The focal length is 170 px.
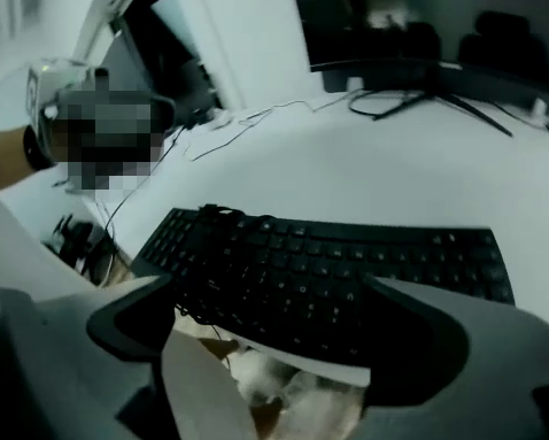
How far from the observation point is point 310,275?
154 mm

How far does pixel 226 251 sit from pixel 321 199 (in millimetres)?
138

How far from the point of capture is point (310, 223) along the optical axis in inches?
7.47

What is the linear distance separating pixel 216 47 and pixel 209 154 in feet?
1.59

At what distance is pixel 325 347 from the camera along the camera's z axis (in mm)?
116

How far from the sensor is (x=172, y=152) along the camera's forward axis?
1.716 ft

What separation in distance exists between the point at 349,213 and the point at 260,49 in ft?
2.14

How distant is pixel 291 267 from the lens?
16.3 centimetres

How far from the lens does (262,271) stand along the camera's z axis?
0.545 feet

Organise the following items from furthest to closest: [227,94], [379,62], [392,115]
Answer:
1. [227,94]
2. [392,115]
3. [379,62]

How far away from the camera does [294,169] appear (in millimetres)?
284

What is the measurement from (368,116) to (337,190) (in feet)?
0.79

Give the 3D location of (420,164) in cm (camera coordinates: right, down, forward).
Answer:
(22.6, -7.6, 21.3)

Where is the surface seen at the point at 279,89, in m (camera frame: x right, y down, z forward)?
(0.026, -0.496, 0.546)

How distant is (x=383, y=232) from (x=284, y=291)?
111 millimetres

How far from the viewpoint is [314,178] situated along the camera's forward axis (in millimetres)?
259

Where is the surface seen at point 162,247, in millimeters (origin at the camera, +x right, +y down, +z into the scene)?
(-161, 44, 223)

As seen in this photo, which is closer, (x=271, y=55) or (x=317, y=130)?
(x=317, y=130)

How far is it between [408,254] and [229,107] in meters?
0.81

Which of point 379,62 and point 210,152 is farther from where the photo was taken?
point 210,152

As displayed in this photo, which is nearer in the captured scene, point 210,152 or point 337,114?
point 337,114

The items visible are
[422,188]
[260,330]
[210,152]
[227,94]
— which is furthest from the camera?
[227,94]

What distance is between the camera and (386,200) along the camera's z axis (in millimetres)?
200
